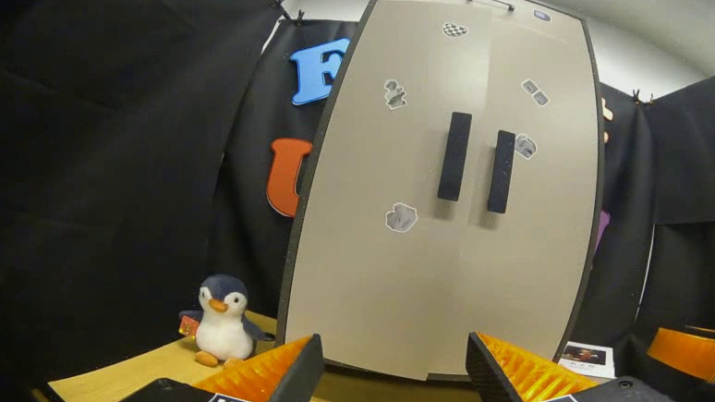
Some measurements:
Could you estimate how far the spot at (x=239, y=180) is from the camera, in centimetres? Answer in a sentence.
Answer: In this image, the depth of the spot at (x=239, y=180) is roughly 71.8 centimetres.
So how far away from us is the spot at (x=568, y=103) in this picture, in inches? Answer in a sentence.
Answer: The distance between the lens and the spot at (x=568, y=103) is 11.7 inches.
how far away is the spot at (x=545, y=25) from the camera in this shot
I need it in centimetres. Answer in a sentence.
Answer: The z-distance from the camera to the spot at (x=545, y=25) is 32.4 centimetres.
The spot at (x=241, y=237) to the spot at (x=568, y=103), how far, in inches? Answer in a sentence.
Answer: The distance separating the spot at (x=241, y=237) and the spot at (x=568, y=103) is roughly 29.0 inches.
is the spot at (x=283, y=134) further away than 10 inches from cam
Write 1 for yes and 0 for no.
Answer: 1
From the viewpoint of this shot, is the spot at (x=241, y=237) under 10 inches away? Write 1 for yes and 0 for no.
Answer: 0
